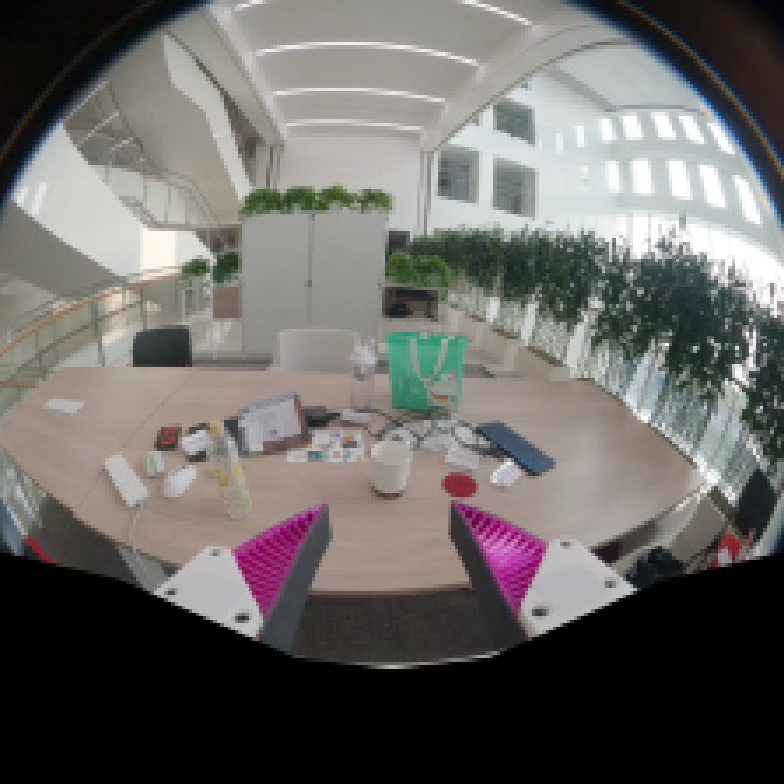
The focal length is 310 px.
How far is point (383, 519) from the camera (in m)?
0.605
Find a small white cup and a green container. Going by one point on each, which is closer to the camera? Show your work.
Small white cup: pixel (393, 453), depth ~ 69.8 cm
Green container: pixel (425, 372), depth ~ 99.9 cm
Depths: 69.8 < 99.9
Closer to the camera: small white cup
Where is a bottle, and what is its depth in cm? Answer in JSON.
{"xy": [222, 449], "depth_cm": 48.4}
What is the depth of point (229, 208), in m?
5.479
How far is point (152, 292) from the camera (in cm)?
362.8
